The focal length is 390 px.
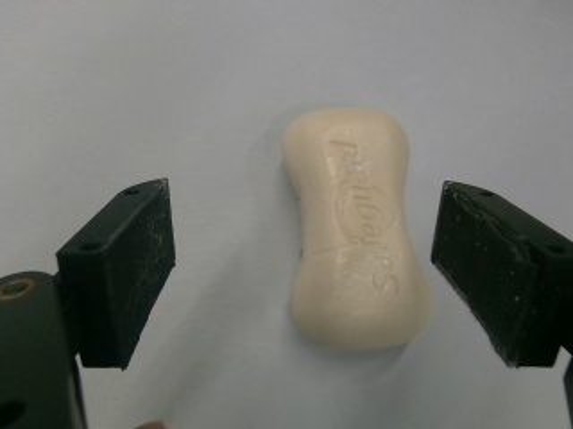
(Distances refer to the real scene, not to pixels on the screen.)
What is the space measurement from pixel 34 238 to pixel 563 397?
225 millimetres

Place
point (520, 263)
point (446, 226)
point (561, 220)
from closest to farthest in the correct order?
point (520, 263)
point (446, 226)
point (561, 220)

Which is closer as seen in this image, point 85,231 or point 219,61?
point 85,231

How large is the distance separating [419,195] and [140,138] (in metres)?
0.127

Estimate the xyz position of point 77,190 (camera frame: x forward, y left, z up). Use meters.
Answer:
(0.161, 0.088, 0.010)

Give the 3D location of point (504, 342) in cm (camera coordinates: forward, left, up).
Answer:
(8.1, -4.5, -2.7)

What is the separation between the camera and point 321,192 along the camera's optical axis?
0.143 meters

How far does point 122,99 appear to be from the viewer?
0.172 meters

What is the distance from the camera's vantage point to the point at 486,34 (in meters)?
0.199

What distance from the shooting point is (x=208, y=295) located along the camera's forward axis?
6.16 inches

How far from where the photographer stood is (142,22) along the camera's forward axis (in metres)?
0.183

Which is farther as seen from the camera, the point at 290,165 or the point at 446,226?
the point at 290,165

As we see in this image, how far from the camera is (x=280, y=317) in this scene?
0.157 meters

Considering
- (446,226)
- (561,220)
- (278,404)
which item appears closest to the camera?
(446,226)

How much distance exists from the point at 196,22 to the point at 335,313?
0.150 m

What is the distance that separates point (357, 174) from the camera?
143 millimetres

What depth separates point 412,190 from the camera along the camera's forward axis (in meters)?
0.175

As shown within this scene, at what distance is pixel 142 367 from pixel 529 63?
0.231 metres

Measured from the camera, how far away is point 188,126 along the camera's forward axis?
0.172m

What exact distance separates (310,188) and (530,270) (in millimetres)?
84

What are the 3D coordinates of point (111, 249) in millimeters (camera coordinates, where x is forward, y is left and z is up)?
(73, 33, -7)

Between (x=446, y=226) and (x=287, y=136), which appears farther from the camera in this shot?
(x=287, y=136)

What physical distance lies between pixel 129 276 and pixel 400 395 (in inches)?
4.83
